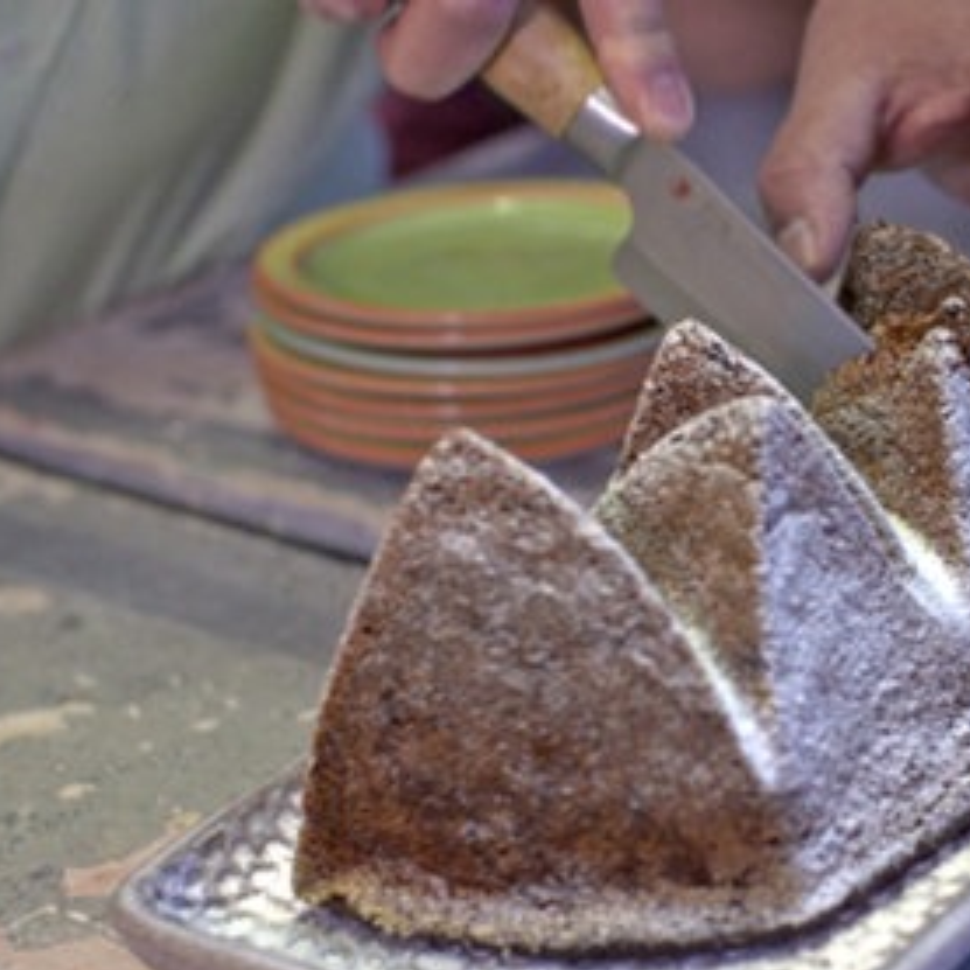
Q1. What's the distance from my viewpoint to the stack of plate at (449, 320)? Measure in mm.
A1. 1280

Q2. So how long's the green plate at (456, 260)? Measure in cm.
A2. 14.0

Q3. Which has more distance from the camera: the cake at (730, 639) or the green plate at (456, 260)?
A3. green plate

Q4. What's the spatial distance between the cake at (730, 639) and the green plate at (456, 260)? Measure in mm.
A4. 446

